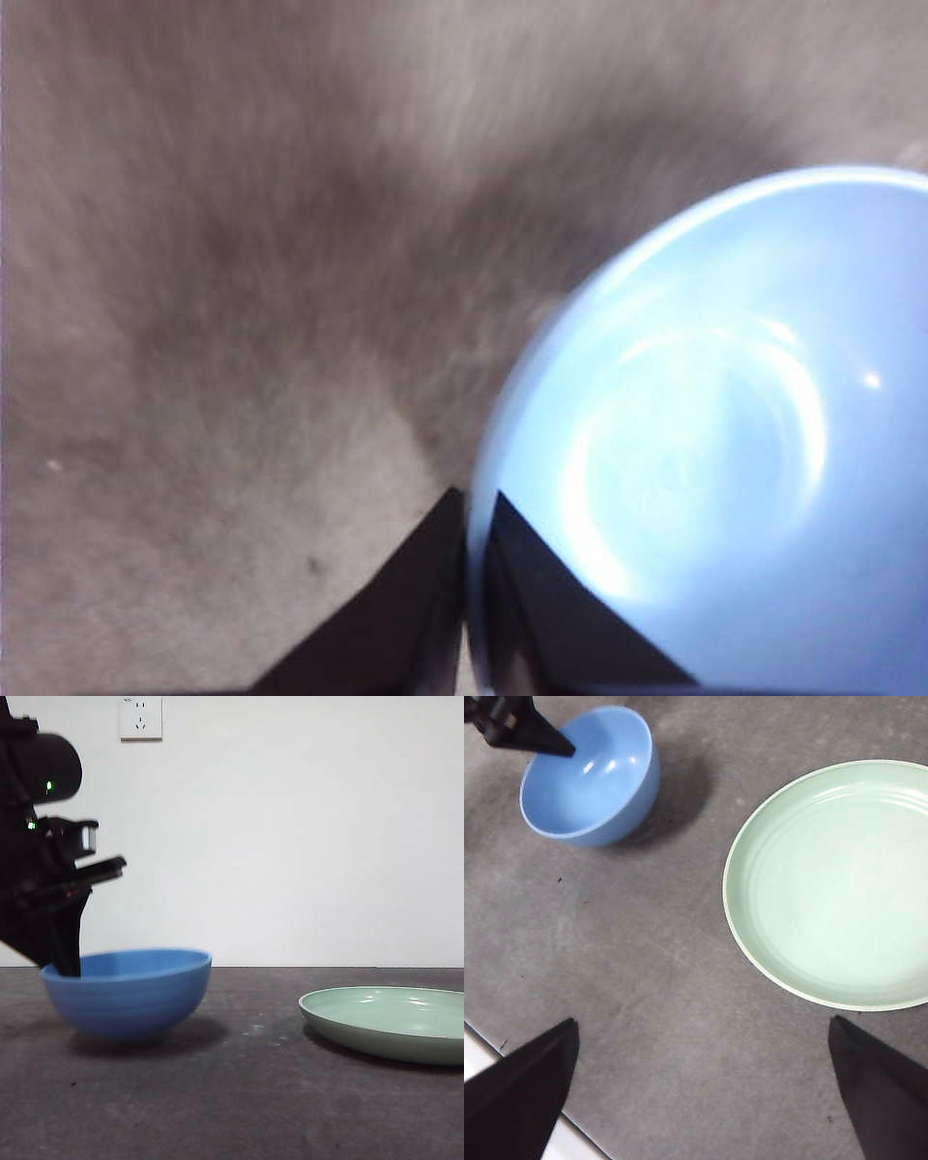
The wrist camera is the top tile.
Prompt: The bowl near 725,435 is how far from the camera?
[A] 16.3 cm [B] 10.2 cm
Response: A

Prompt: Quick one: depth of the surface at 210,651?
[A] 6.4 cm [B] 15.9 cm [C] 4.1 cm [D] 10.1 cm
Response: B

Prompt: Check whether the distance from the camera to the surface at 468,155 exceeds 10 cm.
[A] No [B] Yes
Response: B

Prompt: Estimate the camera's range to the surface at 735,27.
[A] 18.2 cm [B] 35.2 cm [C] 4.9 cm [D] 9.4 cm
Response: A

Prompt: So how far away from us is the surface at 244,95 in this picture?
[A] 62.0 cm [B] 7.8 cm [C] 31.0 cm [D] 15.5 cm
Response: D

